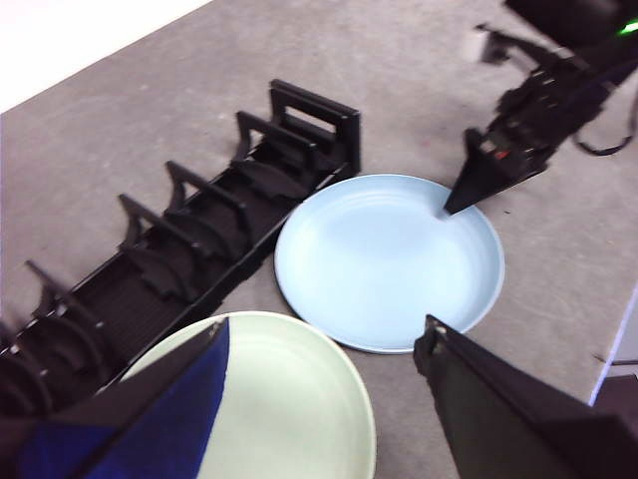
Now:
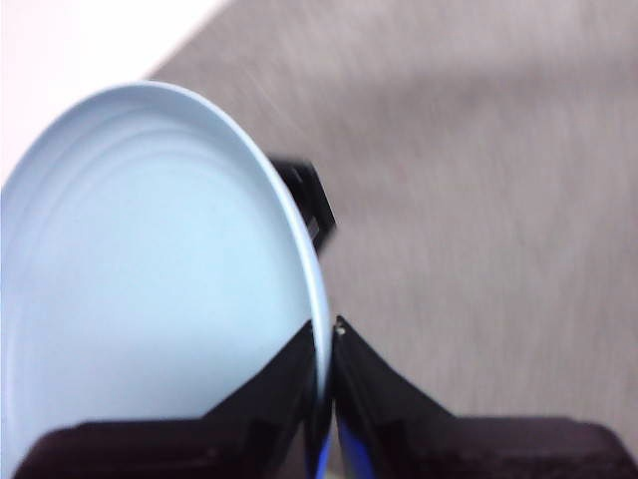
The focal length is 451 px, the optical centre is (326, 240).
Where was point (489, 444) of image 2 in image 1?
on the gripper
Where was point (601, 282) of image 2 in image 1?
[556, 263]
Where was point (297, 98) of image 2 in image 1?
[350, 55]
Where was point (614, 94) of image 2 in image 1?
[614, 127]
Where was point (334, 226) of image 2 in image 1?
[359, 169]
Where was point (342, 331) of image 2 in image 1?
on the gripper
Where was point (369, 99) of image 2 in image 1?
[413, 74]
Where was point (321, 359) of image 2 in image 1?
moved
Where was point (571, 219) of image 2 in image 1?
[549, 212]
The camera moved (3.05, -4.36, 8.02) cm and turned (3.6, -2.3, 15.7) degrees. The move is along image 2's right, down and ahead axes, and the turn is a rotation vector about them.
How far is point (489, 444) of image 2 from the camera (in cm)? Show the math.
Same point in image 1: it moves with the camera, so can't triangulate
Estimated depth ≈ 5.3 cm
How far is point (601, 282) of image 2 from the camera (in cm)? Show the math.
Same point in image 1: (556, 263)
Lens distortion: small
Without the rotation = (556, 263) rotated by (-3.6, 2.3, -15.7) degrees = (581, 225)
Shift in y = 225 - 282 = -57 px
Pixels from centre = 225 - 240 = -15 px
Depth = (focal length · move down - pixels from centre · move ahead) / shift = (451 · (-4.36) - (-15) · 8.02) / (-57) = (-1966.36 - (-120.3)) / (-57) = -1846.06 / (-57) = 32.4 cm
